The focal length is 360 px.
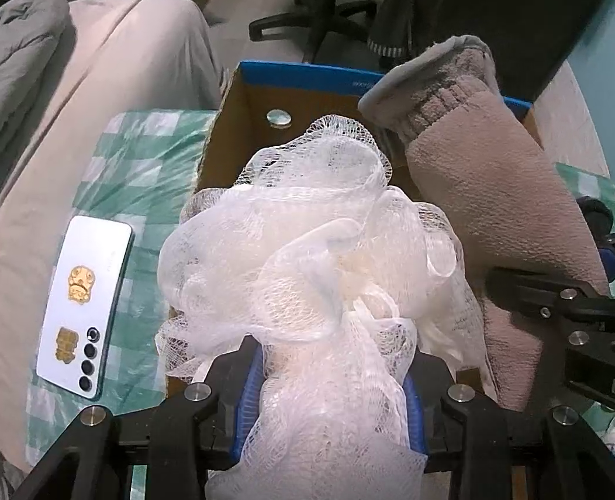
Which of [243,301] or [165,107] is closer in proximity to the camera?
[243,301]

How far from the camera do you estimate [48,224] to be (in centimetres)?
59.6

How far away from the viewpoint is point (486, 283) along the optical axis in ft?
0.508

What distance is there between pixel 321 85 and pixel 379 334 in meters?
0.217

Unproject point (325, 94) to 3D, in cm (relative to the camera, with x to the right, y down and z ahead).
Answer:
(1.3, -12.1, 26.0)

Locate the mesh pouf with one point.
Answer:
[311,259]

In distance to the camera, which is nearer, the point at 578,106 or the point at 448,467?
the point at 448,467

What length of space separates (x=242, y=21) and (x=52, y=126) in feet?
3.819

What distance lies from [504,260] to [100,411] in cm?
15.7

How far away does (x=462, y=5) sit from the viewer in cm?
79.3

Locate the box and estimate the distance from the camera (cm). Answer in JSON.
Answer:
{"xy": [329, 83], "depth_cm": 24.8}

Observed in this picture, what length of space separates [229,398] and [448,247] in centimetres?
8.2

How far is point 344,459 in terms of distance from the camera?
0.253 ft

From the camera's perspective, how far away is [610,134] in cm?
69.8

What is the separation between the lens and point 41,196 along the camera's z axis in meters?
0.613

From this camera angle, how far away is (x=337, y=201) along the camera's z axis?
0.337ft

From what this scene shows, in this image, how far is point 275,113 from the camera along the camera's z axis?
29.0 centimetres

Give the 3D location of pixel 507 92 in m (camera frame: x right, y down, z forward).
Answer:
(0.750, -0.589, 1.100)

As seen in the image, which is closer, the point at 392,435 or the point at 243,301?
the point at 392,435
